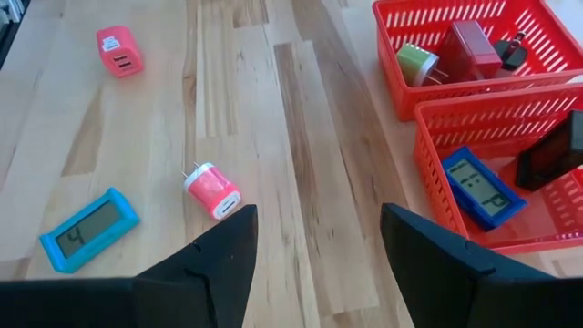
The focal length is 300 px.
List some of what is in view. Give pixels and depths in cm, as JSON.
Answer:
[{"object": "pale pink plug adapter", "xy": [212, 190], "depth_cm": 22.4}, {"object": "red-pink charger cube", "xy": [119, 50], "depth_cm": 30.1}, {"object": "teal LCD clock", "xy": [88, 229], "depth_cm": 23.1}]

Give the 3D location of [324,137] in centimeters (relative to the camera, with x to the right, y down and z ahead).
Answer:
(2.6, -2.4, 27.7)

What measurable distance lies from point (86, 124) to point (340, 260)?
0.920 ft

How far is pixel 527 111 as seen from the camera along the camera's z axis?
0.766 feet

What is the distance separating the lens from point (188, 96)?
0.31 meters

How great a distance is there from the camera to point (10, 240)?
0.24 meters

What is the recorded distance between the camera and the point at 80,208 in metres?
0.25

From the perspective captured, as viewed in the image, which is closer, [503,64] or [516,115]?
[516,115]

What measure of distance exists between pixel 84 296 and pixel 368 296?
8.18 inches

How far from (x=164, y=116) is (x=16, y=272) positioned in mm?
173

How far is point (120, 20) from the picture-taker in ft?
1.22

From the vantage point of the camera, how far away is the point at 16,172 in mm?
273

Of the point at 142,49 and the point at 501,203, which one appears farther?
the point at 142,49

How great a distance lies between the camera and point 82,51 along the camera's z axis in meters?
0.35

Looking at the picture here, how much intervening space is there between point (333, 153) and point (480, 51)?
153 mm

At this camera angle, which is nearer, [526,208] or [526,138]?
[526,208]

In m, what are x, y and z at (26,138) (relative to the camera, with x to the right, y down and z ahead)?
(-0.270, -0.024, 0.291)

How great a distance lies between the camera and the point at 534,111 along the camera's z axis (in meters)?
0.23
